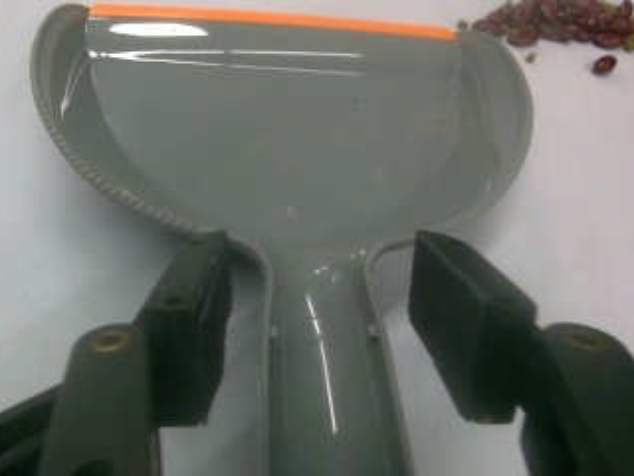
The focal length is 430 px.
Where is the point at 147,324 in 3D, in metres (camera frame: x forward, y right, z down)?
(0.066, -0.027, 0.014)

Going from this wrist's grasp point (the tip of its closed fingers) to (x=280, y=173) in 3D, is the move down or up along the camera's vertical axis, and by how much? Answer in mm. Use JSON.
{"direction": "up", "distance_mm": 31}

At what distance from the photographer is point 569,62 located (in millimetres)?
230

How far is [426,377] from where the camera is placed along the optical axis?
0.437 feet

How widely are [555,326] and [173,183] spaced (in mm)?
120

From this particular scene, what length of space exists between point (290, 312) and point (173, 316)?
0.107ft

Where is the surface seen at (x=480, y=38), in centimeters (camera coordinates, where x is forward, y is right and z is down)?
(21.5, 7.9, -9.7)

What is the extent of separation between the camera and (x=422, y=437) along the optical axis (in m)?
0.124

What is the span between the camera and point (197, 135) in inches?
6.35

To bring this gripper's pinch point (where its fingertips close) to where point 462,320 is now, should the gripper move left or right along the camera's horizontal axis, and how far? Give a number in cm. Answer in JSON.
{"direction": "right", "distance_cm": 2.6}

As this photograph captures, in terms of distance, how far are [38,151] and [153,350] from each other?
0.409 feet

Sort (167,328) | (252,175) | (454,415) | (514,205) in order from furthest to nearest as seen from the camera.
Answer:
(514,205)
(252,175)
(454,415)
(167,328)

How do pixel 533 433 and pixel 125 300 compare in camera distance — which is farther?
pixel 125 300

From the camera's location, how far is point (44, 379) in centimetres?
11.3

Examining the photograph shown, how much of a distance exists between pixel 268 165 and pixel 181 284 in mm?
93

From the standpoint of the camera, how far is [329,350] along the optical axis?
0.288ft

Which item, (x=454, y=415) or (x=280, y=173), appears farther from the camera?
(x=280, y=173)

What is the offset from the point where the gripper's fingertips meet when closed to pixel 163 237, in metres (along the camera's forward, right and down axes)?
(0.022, -0.050, -0.008)

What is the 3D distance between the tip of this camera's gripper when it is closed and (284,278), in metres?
0.015

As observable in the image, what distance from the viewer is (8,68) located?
0.166m

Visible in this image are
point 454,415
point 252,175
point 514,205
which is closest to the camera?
point 454,415

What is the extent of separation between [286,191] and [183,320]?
0.092m

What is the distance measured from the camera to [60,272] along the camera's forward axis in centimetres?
13.0

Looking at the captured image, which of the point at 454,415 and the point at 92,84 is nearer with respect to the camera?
the point at 454,415

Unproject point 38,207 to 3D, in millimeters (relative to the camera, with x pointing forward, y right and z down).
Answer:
(139, -96, -11)

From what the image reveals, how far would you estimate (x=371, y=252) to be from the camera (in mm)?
111
